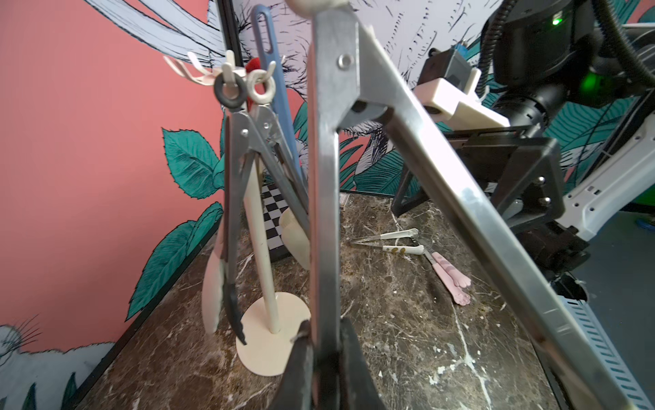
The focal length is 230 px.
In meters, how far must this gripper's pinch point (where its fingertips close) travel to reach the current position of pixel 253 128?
0.14

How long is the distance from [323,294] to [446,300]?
0.50 meters

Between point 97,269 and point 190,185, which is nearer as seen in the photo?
point 97,269

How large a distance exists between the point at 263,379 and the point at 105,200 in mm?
395

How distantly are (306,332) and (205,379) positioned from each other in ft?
1.35

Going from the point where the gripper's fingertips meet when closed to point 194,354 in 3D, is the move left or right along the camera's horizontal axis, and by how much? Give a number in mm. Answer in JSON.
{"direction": "left", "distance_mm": 222}

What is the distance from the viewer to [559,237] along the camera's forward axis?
39.3 centimetres

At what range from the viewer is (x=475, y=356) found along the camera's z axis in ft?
1.27

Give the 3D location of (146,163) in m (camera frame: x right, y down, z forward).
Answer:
(-0.361, -0.067, 0.473)

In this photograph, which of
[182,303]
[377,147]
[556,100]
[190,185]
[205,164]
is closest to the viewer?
[556,100]

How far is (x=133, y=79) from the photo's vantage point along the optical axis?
432 mm

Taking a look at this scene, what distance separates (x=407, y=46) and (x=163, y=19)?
553 millimetres

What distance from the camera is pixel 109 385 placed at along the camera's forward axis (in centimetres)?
36.6

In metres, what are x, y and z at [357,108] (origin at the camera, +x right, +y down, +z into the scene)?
(0.011, -0.027, 0.073)

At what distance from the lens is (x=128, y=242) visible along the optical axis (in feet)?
1.47

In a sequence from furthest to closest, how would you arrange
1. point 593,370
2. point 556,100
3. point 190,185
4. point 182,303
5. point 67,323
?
point 190,185
point 182,303
point 67,323
point 556,100
point 593,370

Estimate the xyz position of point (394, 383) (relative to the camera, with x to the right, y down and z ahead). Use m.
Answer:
(0.115, 0.273, 0.361)

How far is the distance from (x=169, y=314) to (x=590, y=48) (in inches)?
27.24

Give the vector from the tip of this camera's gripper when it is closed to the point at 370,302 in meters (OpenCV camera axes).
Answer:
(0.099, 0.146, 0.372)

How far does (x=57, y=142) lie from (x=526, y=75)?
23.41 inches

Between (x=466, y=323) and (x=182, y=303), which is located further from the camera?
(x=182, y=303)

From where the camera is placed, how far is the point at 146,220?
482mm

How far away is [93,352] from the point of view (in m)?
0.40

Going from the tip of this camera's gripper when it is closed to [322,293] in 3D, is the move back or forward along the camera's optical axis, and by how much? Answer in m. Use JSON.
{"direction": "back", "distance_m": 0.024}

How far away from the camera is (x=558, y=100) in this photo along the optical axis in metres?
0.23

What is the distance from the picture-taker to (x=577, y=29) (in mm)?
198

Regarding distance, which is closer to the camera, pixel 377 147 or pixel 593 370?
pixel 593 370
